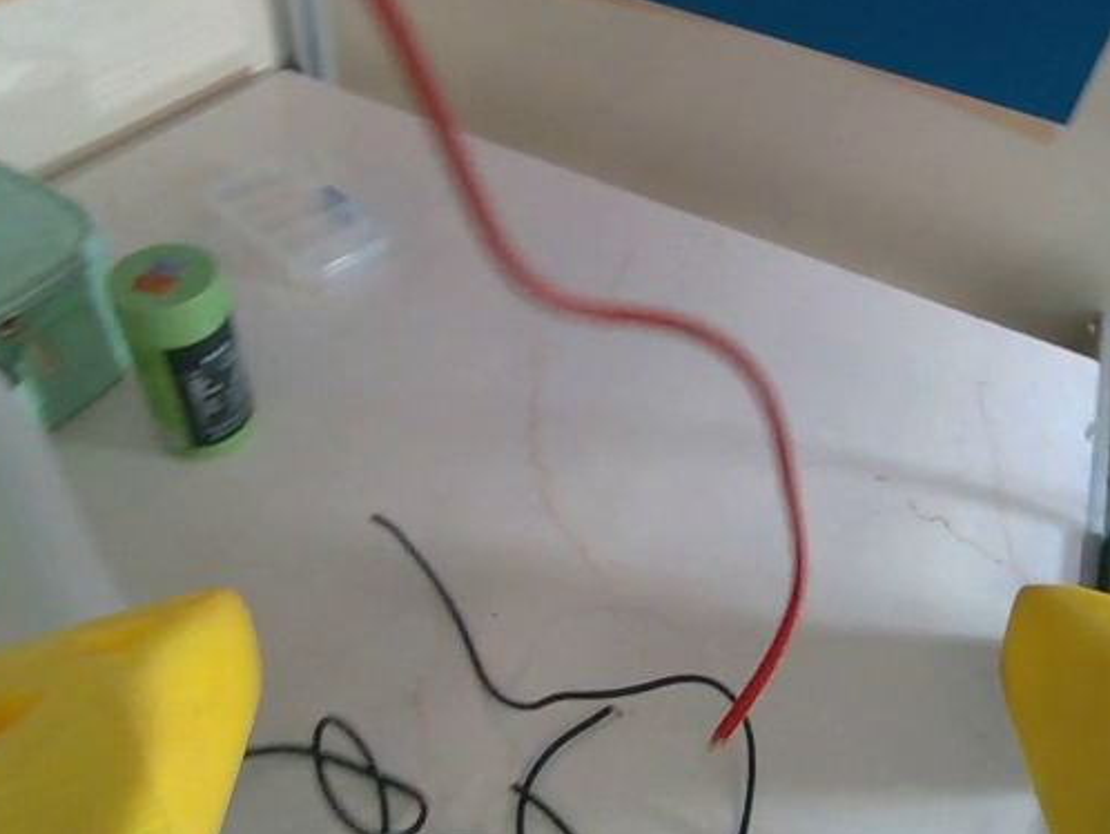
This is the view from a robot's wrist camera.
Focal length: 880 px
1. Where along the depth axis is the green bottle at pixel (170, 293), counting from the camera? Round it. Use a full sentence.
The estimated depth of the green bottle at pixel (170, 293) from the camera is 40 cm.
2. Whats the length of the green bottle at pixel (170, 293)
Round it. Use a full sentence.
The span of the green bottle at pixel (170, 293) along its longest direction is 11 cm.
